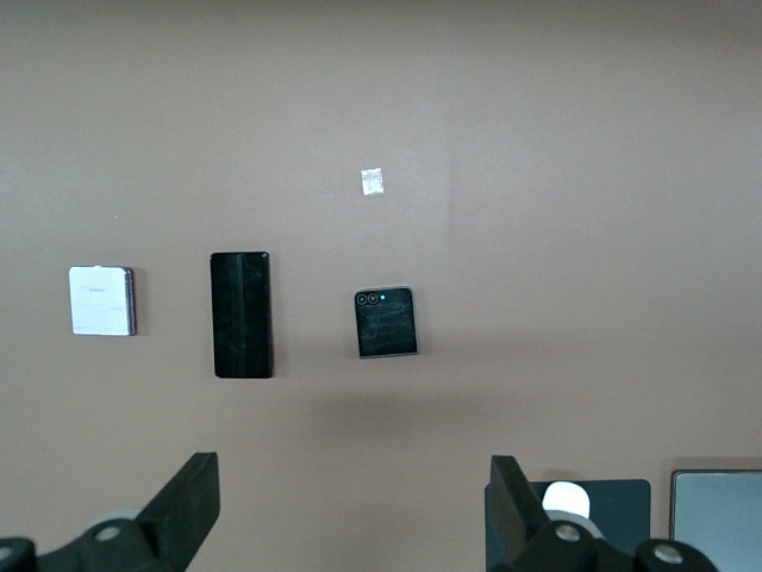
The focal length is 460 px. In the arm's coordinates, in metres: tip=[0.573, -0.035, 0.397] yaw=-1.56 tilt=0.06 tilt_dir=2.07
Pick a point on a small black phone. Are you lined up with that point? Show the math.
Small black phone: at (385, 316)
Spot straight below the gripper: (394, 303)
Offset right in the picture ≈ -0.011 m
Offset up in the picture ≈ -0.016 m
Picture right, in the arm's axes = (cos(yaw), sin(yaw)) = (cos(-1.56), sin(-1.56)) = (0.011, -1.000)
Picture up, in the arm's axes = (-sin(yaw), cos(yaw)) = (1.000, 0.011)
Move = offset right · picture right + offset up · picture up = -0.011 · (0.011, -1.000) + (-0.016) · (1.000, 0.011) = (-0.016, 0.011) m
New position = tip + move = (0.573, -0.035) + (-0.016, 0.011) = (0.557, -0.024) m
Distance to move = √((-0.016)² + 0.011²) = 0.019 m
Lined up (within 0.02 m)? 0.019 < 0.02, so yes
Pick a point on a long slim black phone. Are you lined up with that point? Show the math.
Long slim black phone: at (242, 322)
Spot straight below the gripper: (394, 303)
Offset right in the picture ≈ -0.188 m
Offset up in the picture ≈ -0.021 m
Picture right, in the arm's axes = (cos(yaw), sin(yaw)) = (cos(-1.56), sin(-1.56)) = (0.011, -1.000)
Picture up, in the arm's axes = (-sin(yaw), cos(yaw)) = (1.000, 0.011)
Move = offset right · picture right + offset up · picture up = -0.188 · (0.011, -1.000) + (-0.021) · (1.000, 0.011) = (-0.023, 0.188) m
New position = tip + move = (0.573, -0.035) + (-0.023, 0.188) = (0.550, 0.153) m
Distance to move = √((-0.023)² + 0.188²) = 0.189 m
Lined up (within 0.02 m)? 0.189 ≥ 0.02, so no
